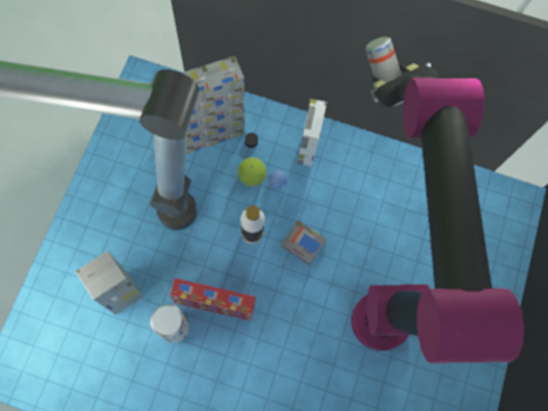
From the camera, how far is the bottle @ 252,224?
[a] 2587 mm
[b] 1205 mm
[c] 11930 mm
[d] 5555 mm
b
Where along the depth axis is pixel 208,303, counting from the camera?
[a] 1175 mm
[b] 308 mm
[c] 602 mm
[d] 2292 mm
a
the camera and pixel 128,288 less than 3000 mm apart?
[a] Yes
[b] No
a
What's the straight distance from pixel 208,303 over to the bottle @ 252,224?
[a] 108 mm
[b] 188 mm
b
What distance is the box @ 212,298 from the camera at?
[a] 1178 mm
[b] 2570 mm
a
Seen from the camera, which is farther off, pixel 164,208 or pixel 275,73?
[a] pixel 275,73
[b] pixel 164,208
a
